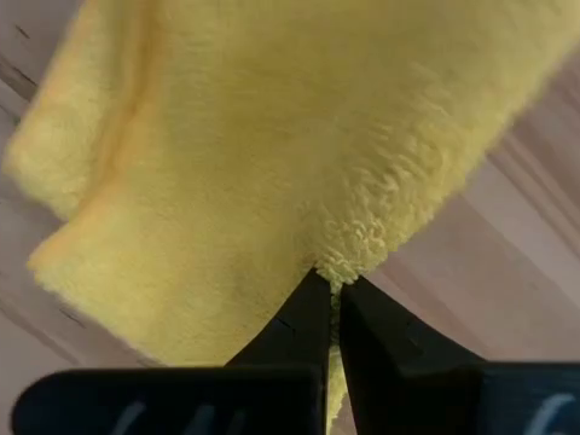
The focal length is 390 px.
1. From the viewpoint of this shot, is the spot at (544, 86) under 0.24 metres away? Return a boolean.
true
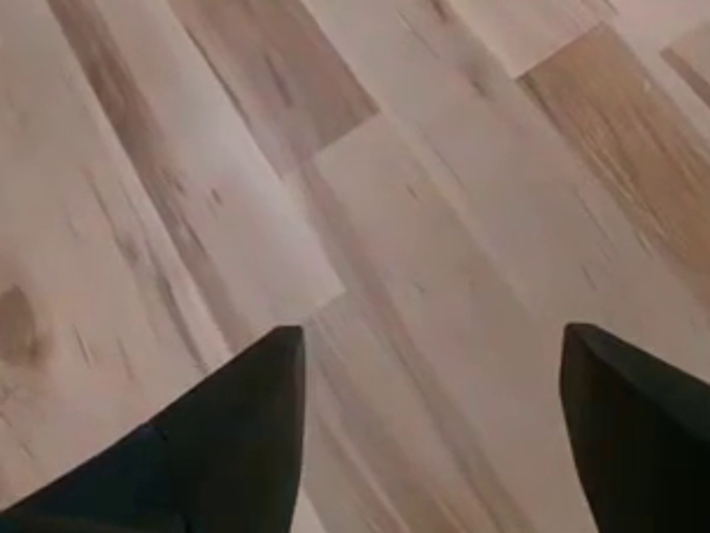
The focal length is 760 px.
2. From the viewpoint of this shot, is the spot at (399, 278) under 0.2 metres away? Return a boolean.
false
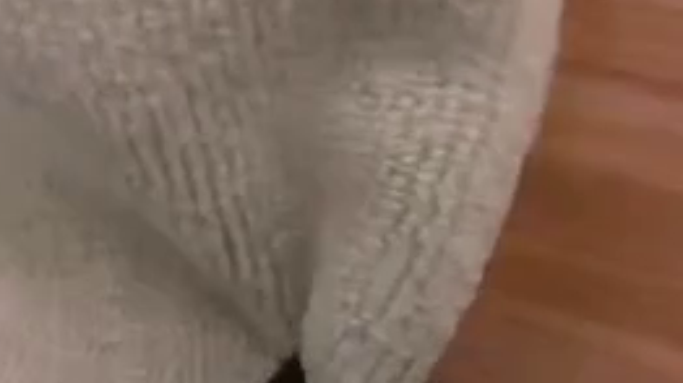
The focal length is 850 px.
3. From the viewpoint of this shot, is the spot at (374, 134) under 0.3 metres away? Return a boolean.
true
